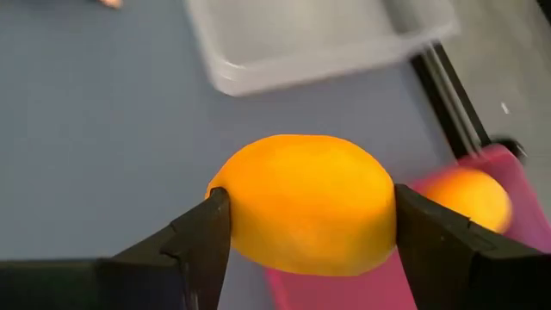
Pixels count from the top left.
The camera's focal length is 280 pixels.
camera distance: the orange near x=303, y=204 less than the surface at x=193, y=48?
Yes.
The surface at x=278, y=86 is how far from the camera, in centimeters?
28 cm.
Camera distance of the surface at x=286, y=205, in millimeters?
96 mm.
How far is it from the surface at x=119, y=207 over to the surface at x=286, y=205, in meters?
0.18 m.
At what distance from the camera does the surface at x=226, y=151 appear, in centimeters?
25 cm.
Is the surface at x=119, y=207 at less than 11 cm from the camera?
No.
